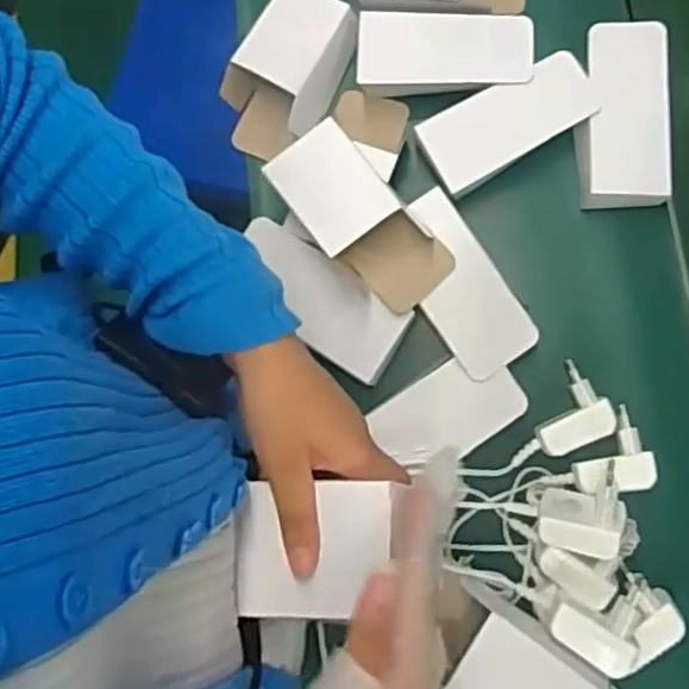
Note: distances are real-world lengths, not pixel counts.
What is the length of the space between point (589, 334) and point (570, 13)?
292 millimetres

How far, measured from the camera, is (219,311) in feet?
1.324

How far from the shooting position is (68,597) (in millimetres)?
262

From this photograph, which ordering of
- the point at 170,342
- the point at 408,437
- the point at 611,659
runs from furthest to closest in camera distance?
the point at 408,437 → the point at 611,659 → the point at 170,342

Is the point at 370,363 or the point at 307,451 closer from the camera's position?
the point at 307,451

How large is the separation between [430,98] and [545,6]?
14.6 centimetres

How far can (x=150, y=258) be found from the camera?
400mm

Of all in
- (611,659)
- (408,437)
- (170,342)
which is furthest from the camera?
(408,437)

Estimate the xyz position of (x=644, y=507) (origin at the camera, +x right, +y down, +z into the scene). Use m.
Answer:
(0.228, 0.121, 0.564)

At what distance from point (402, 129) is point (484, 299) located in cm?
17.1

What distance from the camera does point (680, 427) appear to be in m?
0.556

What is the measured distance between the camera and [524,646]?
0.512 m

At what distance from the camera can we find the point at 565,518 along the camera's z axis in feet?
1.745

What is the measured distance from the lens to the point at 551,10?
2.040 feet

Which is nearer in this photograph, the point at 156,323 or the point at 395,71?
the point at 156,323

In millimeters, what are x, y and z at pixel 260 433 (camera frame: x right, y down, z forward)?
(-40, 42, 421)

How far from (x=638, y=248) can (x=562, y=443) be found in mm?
169

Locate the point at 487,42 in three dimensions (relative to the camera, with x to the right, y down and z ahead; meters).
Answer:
(0.116, -0.248, 0.572)

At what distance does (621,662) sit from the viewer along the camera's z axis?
0.504 meters

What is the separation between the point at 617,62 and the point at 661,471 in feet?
1.055

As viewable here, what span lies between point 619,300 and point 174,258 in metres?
0.358

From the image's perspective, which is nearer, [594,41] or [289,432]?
[289,432]

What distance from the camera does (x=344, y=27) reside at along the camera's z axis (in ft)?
1.987
